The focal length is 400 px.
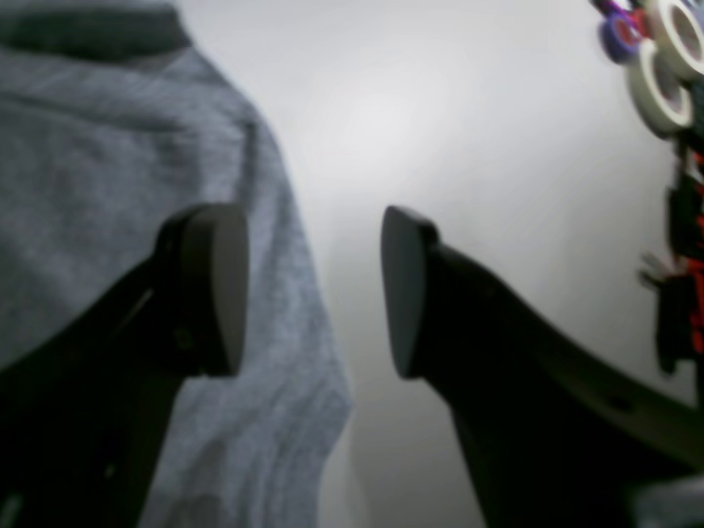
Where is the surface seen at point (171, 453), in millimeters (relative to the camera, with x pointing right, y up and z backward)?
(-80, -84, -171)

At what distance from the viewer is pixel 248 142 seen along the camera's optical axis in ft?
0.723

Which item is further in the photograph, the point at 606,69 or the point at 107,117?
the point at 606,69

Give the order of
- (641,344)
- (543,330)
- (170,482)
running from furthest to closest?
1. (641,344)
2. (170,482)
3. (543,330)

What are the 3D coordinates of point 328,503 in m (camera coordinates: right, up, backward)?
(-0.014, -0.132, -0.220)

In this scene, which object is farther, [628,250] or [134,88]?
[628,250]

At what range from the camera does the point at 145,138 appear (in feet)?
0.622

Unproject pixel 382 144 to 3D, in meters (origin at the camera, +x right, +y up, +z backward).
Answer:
(0.020, 0.084, -0.285)

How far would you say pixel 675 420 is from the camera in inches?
2.12

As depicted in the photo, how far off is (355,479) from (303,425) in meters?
0.047

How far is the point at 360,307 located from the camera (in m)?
0.247

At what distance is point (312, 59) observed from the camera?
0.264m

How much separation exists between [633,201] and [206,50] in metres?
0.481

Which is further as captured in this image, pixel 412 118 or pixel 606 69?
pixel 606 69

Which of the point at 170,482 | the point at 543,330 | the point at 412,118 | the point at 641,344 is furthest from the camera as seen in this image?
the point at 641,344

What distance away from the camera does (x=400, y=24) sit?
0.320 m

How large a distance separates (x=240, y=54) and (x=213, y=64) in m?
0.020

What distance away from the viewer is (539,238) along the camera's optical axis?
373 mm

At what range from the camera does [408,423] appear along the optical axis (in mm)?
260

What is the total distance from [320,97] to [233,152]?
81mm

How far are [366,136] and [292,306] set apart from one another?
0.439ft

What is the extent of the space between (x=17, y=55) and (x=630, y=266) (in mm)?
535

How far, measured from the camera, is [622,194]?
1.552 feet
